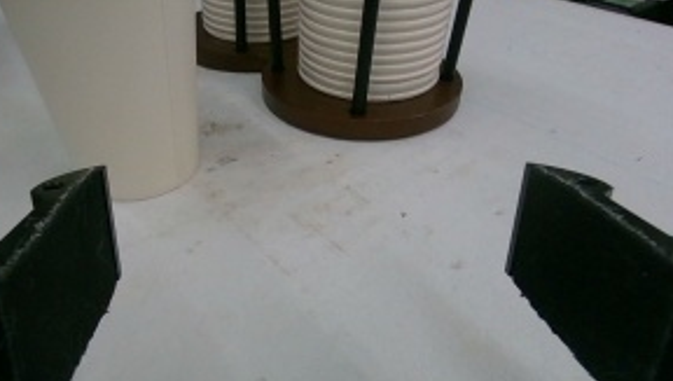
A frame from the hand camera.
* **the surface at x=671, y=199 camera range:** 0.223 m
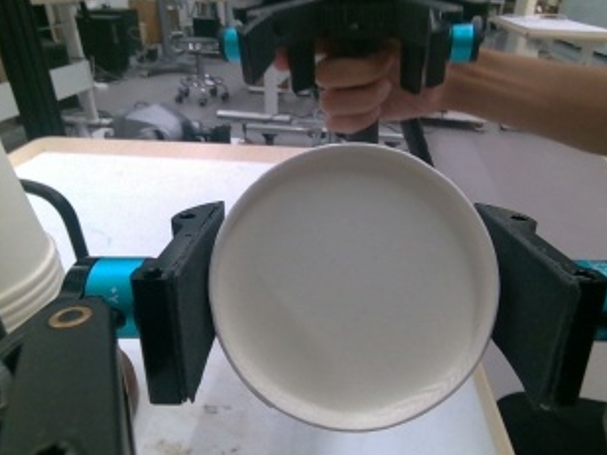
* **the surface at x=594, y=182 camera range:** 2.093 m
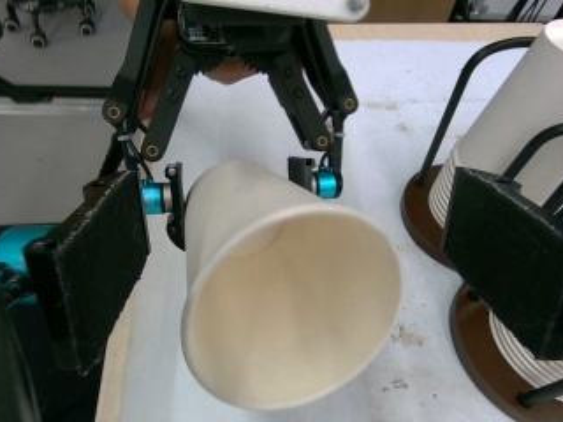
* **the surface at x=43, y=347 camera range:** 0.344 m
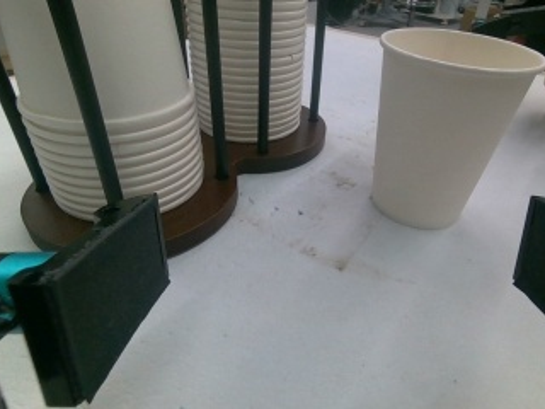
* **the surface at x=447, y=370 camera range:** 0.133 m
